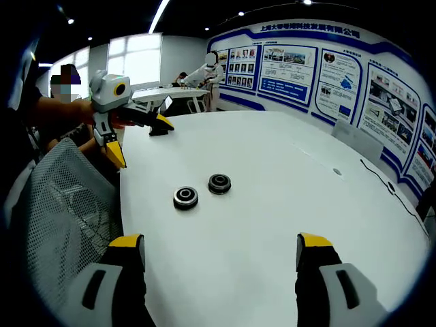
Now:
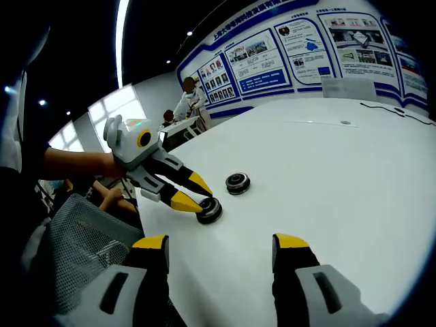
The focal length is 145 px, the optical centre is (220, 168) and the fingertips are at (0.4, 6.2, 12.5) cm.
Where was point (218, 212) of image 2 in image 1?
[193, 204]
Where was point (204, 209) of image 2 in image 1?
[183, 197]
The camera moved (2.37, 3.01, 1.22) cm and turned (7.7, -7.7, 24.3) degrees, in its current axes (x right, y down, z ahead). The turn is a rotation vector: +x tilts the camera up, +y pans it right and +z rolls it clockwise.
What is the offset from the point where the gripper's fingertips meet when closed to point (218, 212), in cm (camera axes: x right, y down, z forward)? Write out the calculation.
Same point in image 1: (193, 204)
Lens distortion: small
Without the rotation = (193, 204) rotated by (-7.7, 7.7, -24.3) degrees = (233, 229)
Shift in y = 229 - 212 = 17 px
Pixels from centre = 229 - 168 = 61 px
Depth = (focal length * move down - pixels from centre * move ahead) / shift = (145 * 3.01 - 61 * 1.22) / 17 = (436.45 - 74.42) / 17 = 362.03 / 17 = 21.3 cm
Right of the camera: about -0.4 cm
Down from the camera: about 6.7 cm
Offset = (right, down, depth) - fingertips = (-0.4, 6.7, 21.3) - (0.4, 6.2, 12.5) = (-0.8, 0.5, 8.8) cm
Between the fingers? no
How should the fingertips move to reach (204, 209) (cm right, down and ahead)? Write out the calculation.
Same point in image 1: (183, 197)
Lens distortion: small
Without the rotation = (183, 197) rotated by (-7.7, 7.7, -24.3) degrees = (221, 226)
Shift in x = 221 - 204 = 17 px
Pixels from centre = 221 - 220 = 1 px
Depth = (focal length * move right - pixels from centre * move ahead) / shift = (145 * 2.37 - 1 * 1.22) / 17 = (343.65 - 1.22) / 17 = 342.43 / 17 = 20.1 cm
Right of the camera: about -2.3 cm
Down from the camera: about 5.9 cm
Offset = (right, down, depth) - fingertips = (-2.3, 5.9, 20.1) - (0.4, 6.2, 12.5) = (-2.7, -0.3, 7.6) cm
Between the fingers? no
